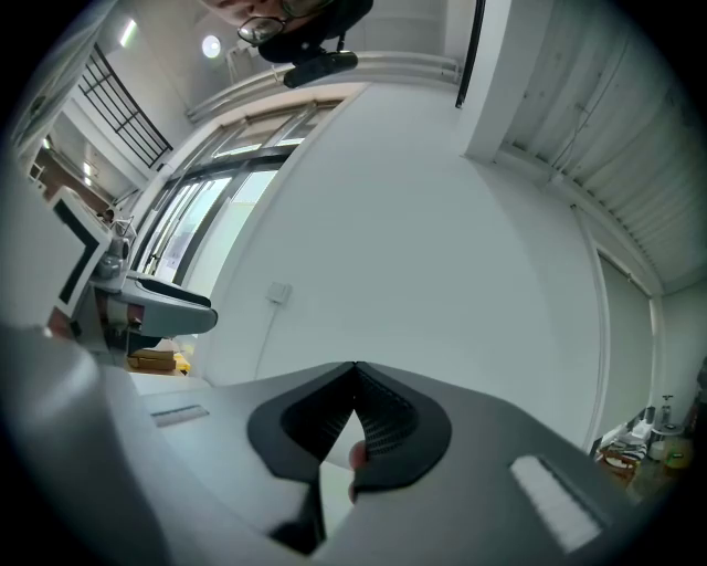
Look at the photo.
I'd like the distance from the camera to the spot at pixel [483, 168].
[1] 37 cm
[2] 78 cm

2

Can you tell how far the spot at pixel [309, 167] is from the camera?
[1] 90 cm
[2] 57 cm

1

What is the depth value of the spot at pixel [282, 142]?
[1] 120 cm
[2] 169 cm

2

